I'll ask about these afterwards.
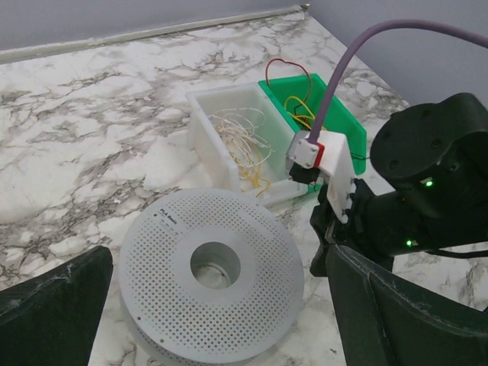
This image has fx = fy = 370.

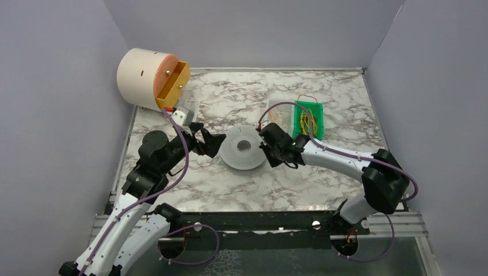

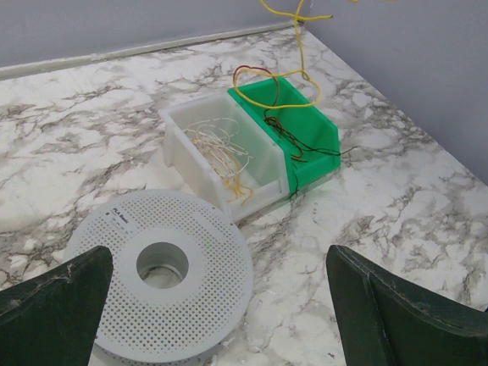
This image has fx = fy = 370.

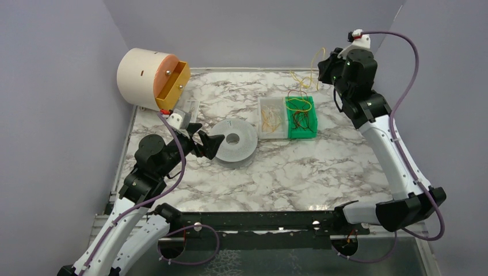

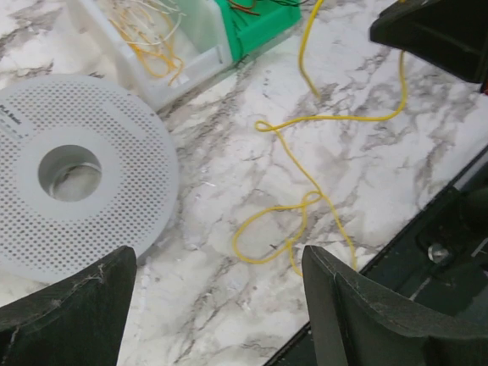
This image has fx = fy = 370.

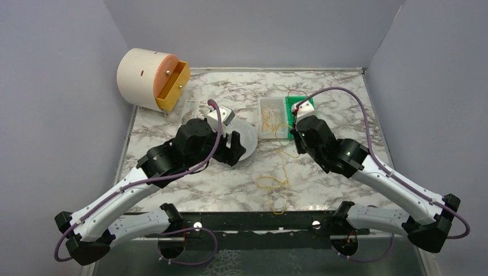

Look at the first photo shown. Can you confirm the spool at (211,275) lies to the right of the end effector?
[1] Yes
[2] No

[2] No

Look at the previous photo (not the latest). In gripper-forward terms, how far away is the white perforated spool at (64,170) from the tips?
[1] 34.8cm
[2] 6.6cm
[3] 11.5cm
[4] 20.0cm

[4] 20.0cm

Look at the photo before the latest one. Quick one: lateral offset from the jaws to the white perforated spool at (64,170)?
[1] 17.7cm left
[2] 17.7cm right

[1] 17.7cm left

